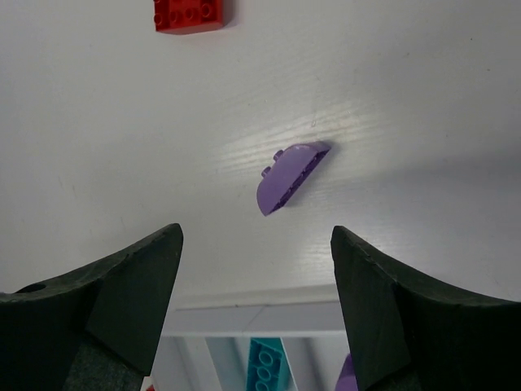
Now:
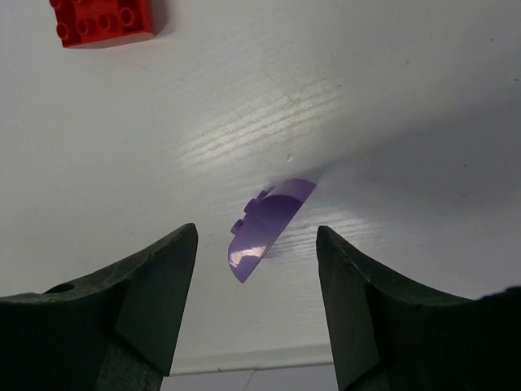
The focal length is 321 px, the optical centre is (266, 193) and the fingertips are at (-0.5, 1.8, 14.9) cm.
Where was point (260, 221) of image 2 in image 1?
[284, 164]
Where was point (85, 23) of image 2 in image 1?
[176, 14]
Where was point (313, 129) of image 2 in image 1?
[334, 104]
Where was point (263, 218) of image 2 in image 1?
[287, 163]
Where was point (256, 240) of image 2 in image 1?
[280, 181]
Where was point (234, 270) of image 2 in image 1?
[259, 204]
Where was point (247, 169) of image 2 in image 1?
[279, 130]
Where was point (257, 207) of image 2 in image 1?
[284, 156]
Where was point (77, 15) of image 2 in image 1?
[170, 8]
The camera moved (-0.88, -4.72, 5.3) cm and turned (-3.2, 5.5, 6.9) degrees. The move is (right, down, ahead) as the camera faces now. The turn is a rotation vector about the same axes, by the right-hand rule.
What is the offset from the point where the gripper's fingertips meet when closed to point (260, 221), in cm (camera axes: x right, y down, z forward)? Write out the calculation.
Match in image 1: (284, 164)
Lens distortion: small
Without the rotation = (284, 164) rotated by (3.2, -5.5, -6.9) degrees = (249, 146)
Shift in y = 146 - 221 = -75 px
Pixels from centre = 146 - 193 = -47 px
Depth = (focal length × move down - pixels from centre × move ahead) / shift = (321 × (-4.72) - (-47) × 5.3) / (-75) = (-1515.12 - (-249.1)) / (-75) = -1266.02 / (-75) = 16.9 cm
Right of the camera = (x - centre x) × depth / focal length = (260 - 266) × 16.9 / 321 = -0.3 cm
Down from the camera = (y - centre y) × depth / focal length = (221 - 193) × 16.9 / 321 = 1.5 cm
Offset = (right, down, depth) - fingertips = (-0.3, 1.5, 16.9) - (-0.5, 1.8, 14.9) = (0.2, -0.3, 2.0) cm
Would closing now pinch that exact spot? no
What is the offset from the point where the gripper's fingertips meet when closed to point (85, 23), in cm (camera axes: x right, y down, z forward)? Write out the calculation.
Match in image 1: (176, 14)
Lens distortion: small
Without the rotation = (176, 14) rotated by (3.2, -5.5, -6.9) degrees = (114, -2)
Shift in x = 114 - 85 = 29 px
Pixels from centre = 114 - 266 = -152 px
Depth = (focal length × move right - pixels from centre × move ahead) / shift = (321 × (-0.88) - (-152) × 5.3) / 29 = (-282.48 - (-805.6)) / 29 = 523.12 / 29 = 18.0 cm
Right of the camera ≈ -10.3 cm
Down from the camera ≈ -9.7 cm
Offset = (right, down, depth) - fingertips = (-10.3, -9.7, 18.0) - (-0.5, 1.8, 14.9) = (-9.8, -11.5, 3.1) cm
Would closing now pinch that exact spot? no
